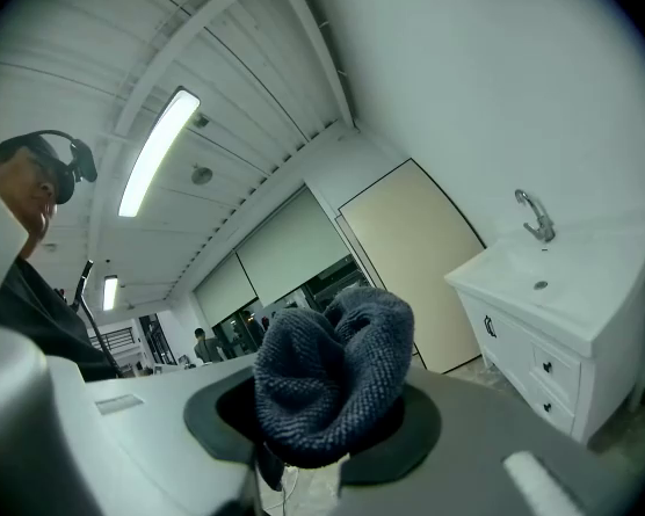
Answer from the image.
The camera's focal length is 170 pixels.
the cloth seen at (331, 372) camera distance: 0.07 meters
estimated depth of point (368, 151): 2.02 meters
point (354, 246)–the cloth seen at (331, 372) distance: 2.04 meters
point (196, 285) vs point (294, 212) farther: point (196, 285)
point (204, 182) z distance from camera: 1.44 meters
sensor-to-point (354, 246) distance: 2.06 meters
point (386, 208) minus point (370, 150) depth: -0.41 meters
